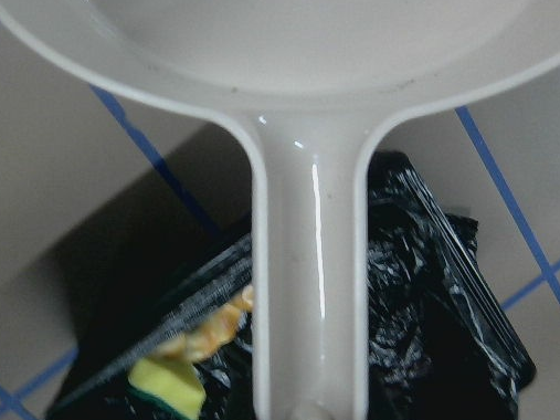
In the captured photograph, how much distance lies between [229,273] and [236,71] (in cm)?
18.7

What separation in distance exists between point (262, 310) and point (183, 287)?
238 millimetres

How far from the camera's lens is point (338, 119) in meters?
0.15

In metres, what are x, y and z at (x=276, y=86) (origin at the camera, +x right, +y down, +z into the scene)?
(-0.001, -0.046, 0.193)

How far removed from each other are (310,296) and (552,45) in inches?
4.15

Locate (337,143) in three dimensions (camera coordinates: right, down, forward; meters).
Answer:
(0.016, -0.019, 0.144)

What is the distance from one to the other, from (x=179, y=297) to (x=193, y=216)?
0.307 feet

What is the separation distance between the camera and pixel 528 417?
559 millimetres

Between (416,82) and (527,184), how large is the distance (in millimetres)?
355

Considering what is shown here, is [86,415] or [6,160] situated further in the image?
[6,160]

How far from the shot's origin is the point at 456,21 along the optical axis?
0.19m

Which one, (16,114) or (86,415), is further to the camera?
(16,114)

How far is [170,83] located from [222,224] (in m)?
0.27

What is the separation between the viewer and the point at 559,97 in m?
0.47

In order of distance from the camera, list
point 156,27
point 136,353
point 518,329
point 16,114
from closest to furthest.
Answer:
point 156,27
point 136,353
point 16,114
point 518,329

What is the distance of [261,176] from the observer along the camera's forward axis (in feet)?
0.46

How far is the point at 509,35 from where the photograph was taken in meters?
0.18

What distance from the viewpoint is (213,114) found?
0.15m

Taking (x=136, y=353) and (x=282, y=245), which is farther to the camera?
(x=136, y=353)

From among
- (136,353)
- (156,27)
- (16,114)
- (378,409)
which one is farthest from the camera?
(16,114)

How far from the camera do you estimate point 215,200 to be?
1.424ft

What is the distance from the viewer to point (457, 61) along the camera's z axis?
187 mm

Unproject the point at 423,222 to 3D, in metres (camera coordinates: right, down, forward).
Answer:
(0.098, 0.009, 0.352)
